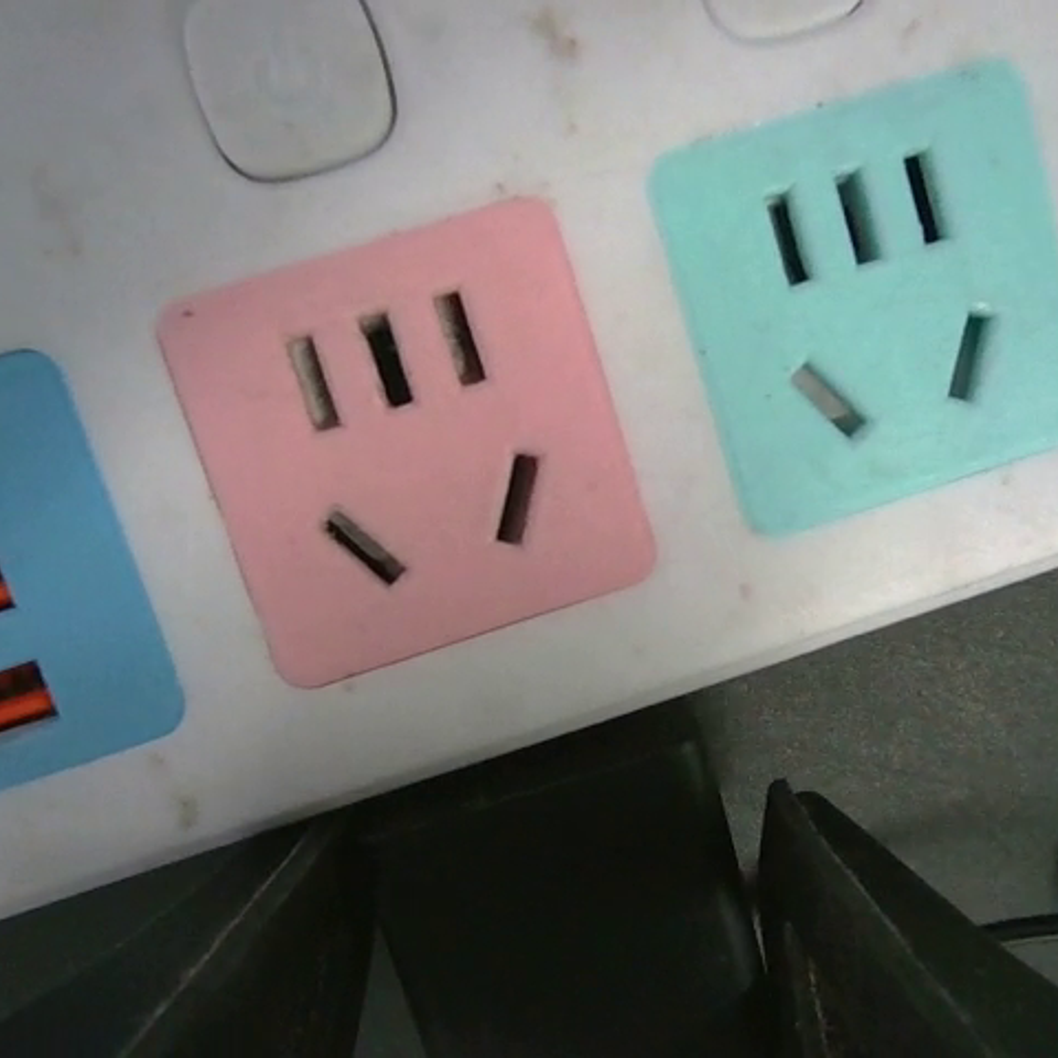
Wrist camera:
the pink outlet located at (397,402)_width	0.034 m
